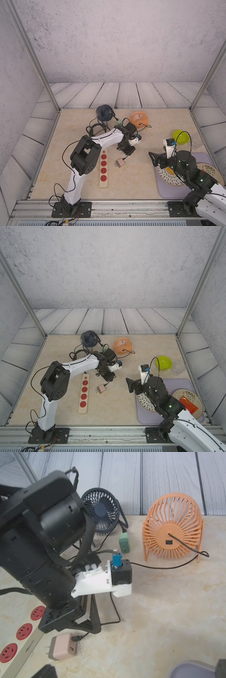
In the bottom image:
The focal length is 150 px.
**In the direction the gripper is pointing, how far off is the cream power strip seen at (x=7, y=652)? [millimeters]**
Around 150 mm to go.

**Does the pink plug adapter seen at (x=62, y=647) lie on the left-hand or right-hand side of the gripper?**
Should be left.

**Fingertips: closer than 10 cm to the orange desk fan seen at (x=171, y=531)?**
no

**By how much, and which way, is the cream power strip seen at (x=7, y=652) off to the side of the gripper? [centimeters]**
25 cm left.

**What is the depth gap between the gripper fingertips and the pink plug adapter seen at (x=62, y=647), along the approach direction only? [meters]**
Looks like 0.15 m.

